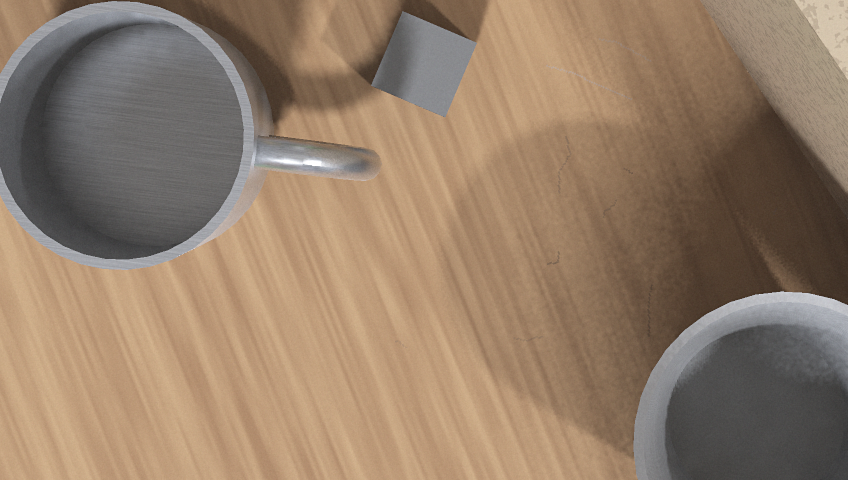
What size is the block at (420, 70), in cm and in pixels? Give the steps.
Real size ≈ 2.6 cm
Edge pixels: (407, 101), (439, 27)
Size in the image = √((439 − 407)² + (101 − 27)²) = 81 px
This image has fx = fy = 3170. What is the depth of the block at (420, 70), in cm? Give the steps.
Distance = focal length × real size / size in the image = 3170 × 2.6 / 81 = 101.8 cm
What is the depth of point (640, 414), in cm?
94.8
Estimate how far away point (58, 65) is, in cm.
101.1
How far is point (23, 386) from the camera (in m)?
1.037
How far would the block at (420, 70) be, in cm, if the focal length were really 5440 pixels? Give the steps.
Distance = focal length × real size / size in the image = 5440 × 2.6 / 81 = 174.6 cm
